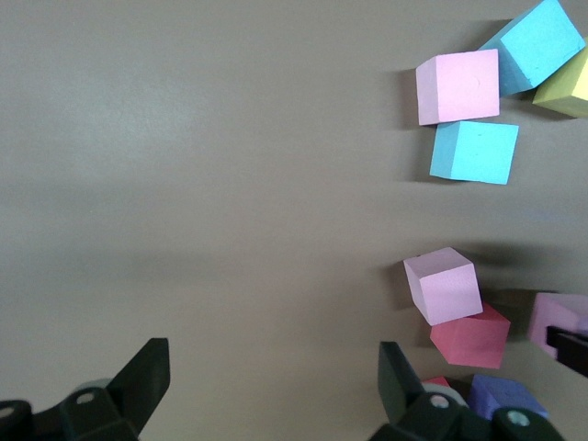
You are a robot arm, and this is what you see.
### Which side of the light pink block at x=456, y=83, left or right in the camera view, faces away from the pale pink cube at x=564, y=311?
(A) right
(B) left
B

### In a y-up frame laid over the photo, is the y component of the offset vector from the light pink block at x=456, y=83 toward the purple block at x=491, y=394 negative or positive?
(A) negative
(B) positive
A

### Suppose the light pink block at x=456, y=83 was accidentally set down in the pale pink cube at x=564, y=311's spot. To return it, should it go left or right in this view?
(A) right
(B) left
B

